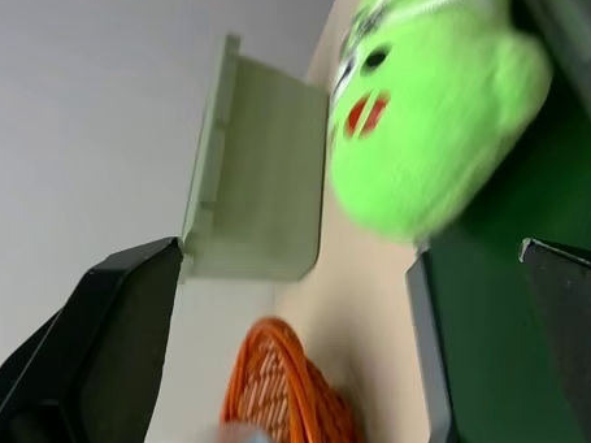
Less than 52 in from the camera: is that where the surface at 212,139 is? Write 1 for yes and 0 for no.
1
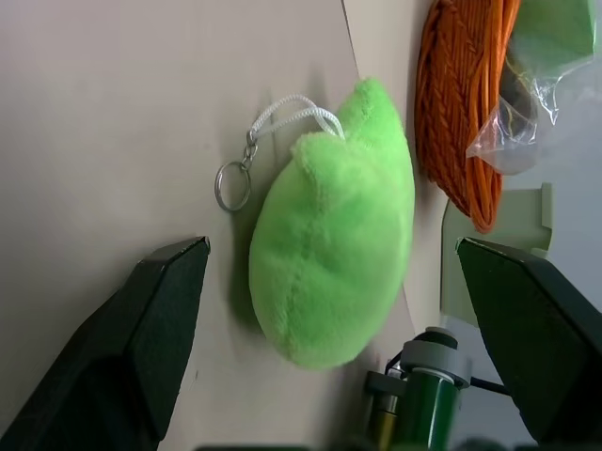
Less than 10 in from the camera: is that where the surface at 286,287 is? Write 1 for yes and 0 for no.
1
